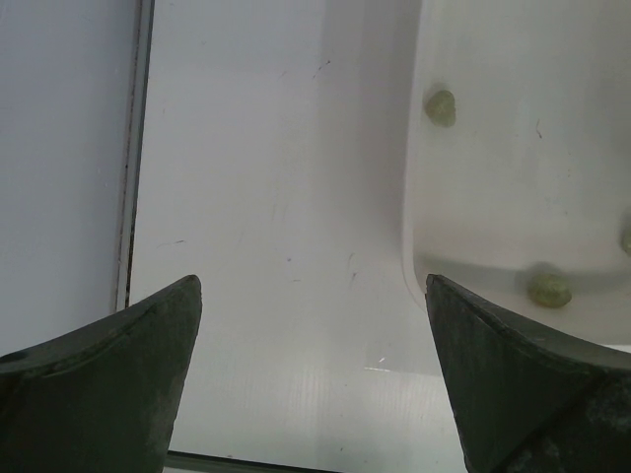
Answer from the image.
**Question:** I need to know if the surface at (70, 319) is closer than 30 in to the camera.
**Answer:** yes

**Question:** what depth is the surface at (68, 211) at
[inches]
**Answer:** 14.9 in

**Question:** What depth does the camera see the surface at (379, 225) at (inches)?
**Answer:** 14.9 in

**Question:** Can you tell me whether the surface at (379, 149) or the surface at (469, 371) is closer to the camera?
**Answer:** the surface at (469, 371)

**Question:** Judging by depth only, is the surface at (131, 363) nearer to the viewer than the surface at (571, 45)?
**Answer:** yes

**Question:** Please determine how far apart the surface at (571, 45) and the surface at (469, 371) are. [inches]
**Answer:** 15.4 in

